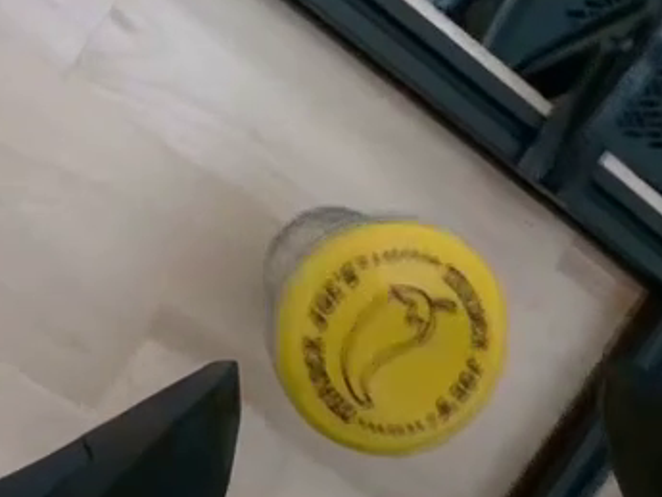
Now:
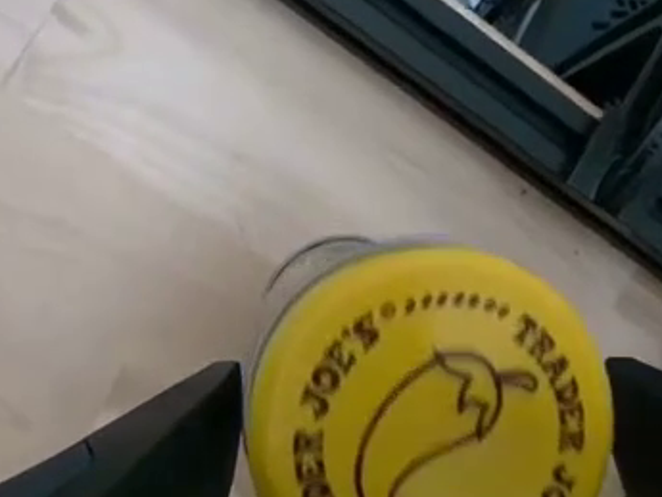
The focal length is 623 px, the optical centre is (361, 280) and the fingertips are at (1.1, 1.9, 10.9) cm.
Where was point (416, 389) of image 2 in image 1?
[380, 311]
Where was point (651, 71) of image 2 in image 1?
[590, 78]
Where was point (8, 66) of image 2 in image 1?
[72, 59]
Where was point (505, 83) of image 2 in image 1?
[472, 84]
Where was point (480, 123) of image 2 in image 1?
[451, 116]
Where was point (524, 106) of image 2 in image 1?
[487, 103]
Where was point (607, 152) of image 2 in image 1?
[552, 143]
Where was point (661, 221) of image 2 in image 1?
[594, 200]
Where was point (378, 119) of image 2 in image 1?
[369, 109]
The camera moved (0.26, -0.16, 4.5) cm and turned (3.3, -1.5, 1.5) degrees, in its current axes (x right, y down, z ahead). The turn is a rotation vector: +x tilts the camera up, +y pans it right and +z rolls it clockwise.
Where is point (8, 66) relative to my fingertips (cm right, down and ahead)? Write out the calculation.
In image 1: (72, 59)
Lens distortion: small
Corrected for the turn = (72, 59) rotated by (-3.3, 1.5, -1.5) degrees = (92, 108)
Disparity in x = 92 - 8 = 84 px
Pixels from centre = 92 - 361 = -269 px
Depth = (focal length * move right - pixels from centre * move ahead) / disparity = (623 * 0.26 - (-269) * 4.5) / 84 = (161.98 - (-1210.5)) / 84 = 1372.48 / 84 = 16.3 cm
Right of the camera = (x - centre x) * depth / focal length = (8 - 361) * 16.3 / 623 = -9.2 cm
Down from the camera = (y - centre y) * depth / focal length = (66 - 280) * 16.3 / 623 = -5.6 cm
From the fingertips = (right, down, depth) - fingertips = (-9.2, -5.6, 16.3) - (1.1, 1.9, 10.9) = (-10.3, -7.5, 5.4) cm
Between the fingers? no
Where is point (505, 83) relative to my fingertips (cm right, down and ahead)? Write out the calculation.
In image 1: (472, 84)
Lens distortion: small
Corrected for the turn = (472, 84) rotated by (-3.3, 1.5, -1.5) degrees = (482, 119)
Disparity in y = 119 - 83 = 36 px
Pixels from centre = 119 - 280 = -161 px
Depth = (focal length * move down - pixels from centre * move ahead) / disparity = (623 * (-0.16) - (-161) * 4.5) / 36 = (-99.68 - (-724.5)) / 36 = 624.82 / 36 = 17.4 cm
Right of the camera = (x - centre x) * depth / focal length = (505 - 361) * 17.4 / 623 = 4.0 cm
Down from the camera = (y - centre y) * depth / focal length = (83 - 280) * 17.4 / 623 = -5.5 cm
From the fingertips = (right, down, depth) - fingertips = (4.0, -5.5, 17.4) - (1.1, 1.9, 10.9) = (2.9, -7.4, 6.5) cm
Between the fingers? no
